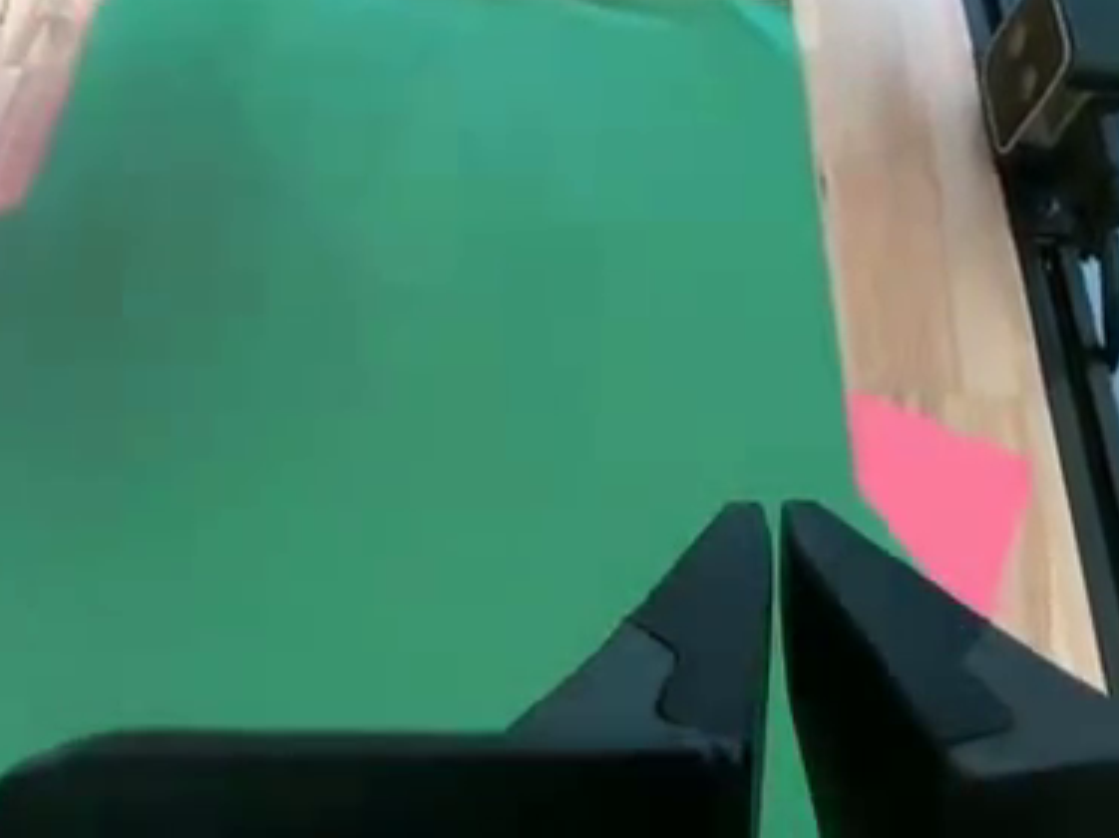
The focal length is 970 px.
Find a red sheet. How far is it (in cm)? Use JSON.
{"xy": [934, 489], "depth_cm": 25.4}
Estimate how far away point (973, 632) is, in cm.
7.2
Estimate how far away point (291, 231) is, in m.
0.278
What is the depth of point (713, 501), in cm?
24.6
